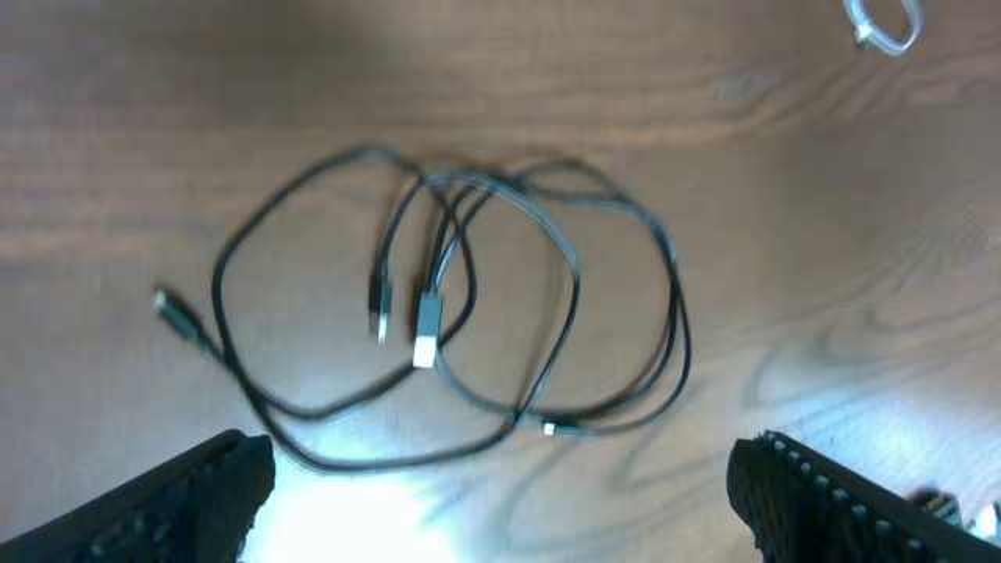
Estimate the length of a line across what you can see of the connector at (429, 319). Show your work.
True size ≈ 4.4 cm
Endpoints: (424, 366), (432, 293)
Apparent size = √((432 − 424)² + (366 − 293)²) = 73 px
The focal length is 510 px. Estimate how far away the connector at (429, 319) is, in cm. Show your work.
Distance = focal length × true size / apparent size = 510 × 4.4 / 73 = 30.7 cm
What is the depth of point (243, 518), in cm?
8.9
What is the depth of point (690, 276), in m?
0.40
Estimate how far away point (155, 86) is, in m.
0.26
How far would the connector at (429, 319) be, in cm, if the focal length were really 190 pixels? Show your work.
Distance = focal length × true size / apparent size = 190 × 4.4 / 73 = 11.5 cm
